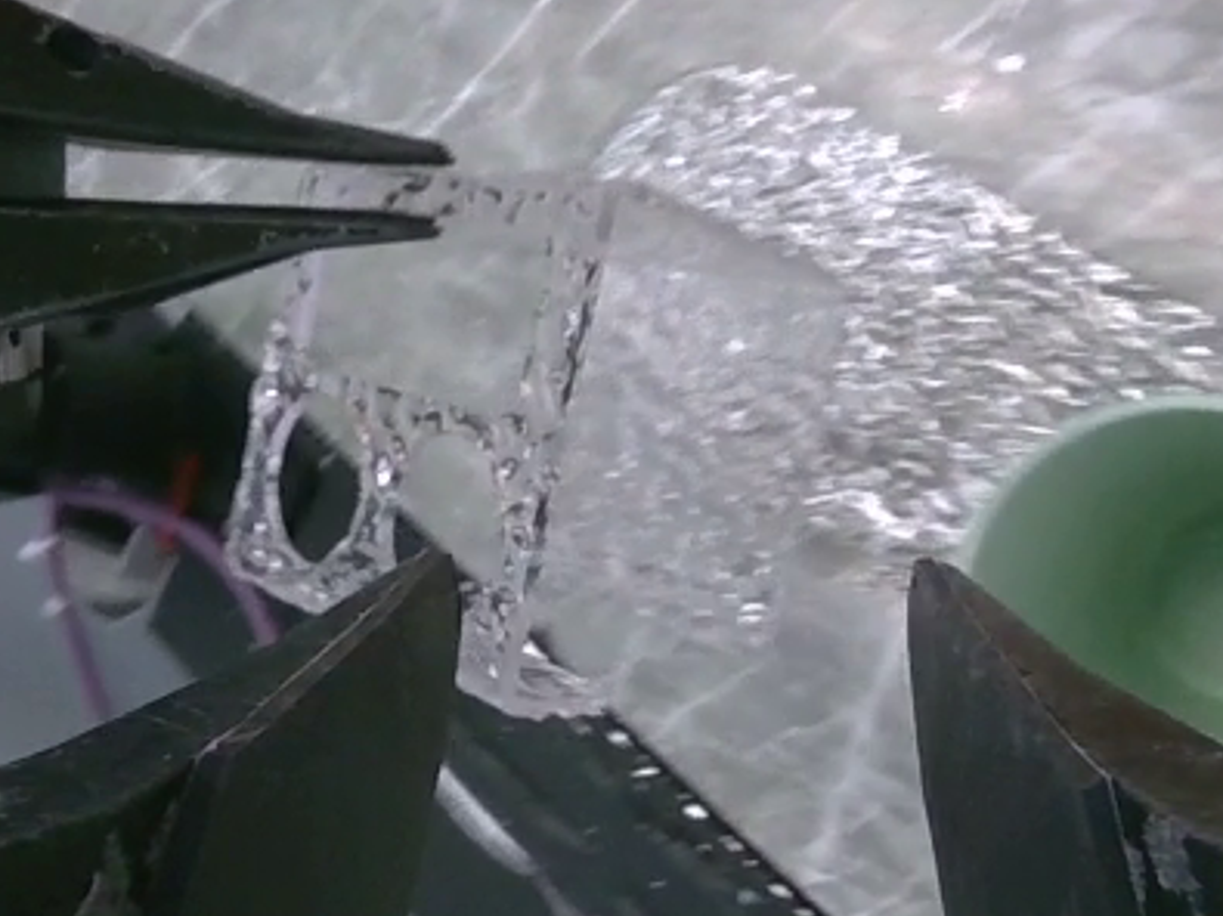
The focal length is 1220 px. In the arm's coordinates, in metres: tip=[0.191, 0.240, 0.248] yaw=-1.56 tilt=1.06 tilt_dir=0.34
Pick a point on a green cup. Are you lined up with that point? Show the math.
Green cup: pixel (1205, 549)
Going straight down, the gripper lands at: (1118, 565)
Gap right in the picture ~ 0.024 m
Gap up in the picture ~ 0.005 m
Picture right, in the arm's axes = (cos(yaw), sin(yaw)) = (cos(-1.56), sin(-1.56)) = (0.011, -1.000)
Picture up, in the arm's axes = (-sin(yaw), cos(yaw)) = (1.000, 0.011)
Move = gap right * picture right + gap up * picture up = 0.024 * (0.011, -1.000) + 0.005 * (1.000, 0.011) = (0.005, -0.024) m
Goal = tip + move = (0.191, 0.240) + (0.005, -0.024) = (0.196, 0.216) m
Distance to move = sqrt(0.005**2 + (-0.024)**2) = 0.025 m
Lined up (within 0.02 m)? 0.025 >= 0.02, so no
